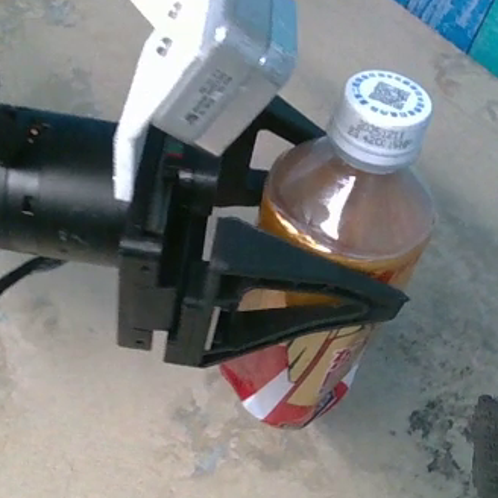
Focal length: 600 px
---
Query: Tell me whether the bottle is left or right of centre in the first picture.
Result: Right.
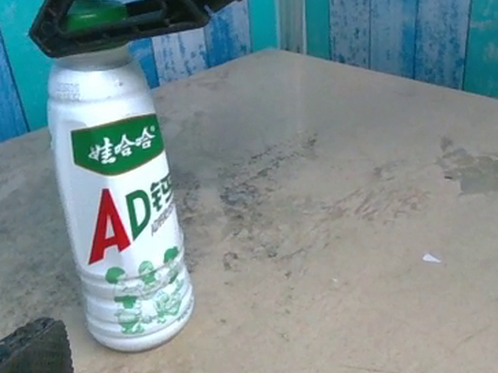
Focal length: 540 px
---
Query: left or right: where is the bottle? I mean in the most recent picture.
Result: Left.
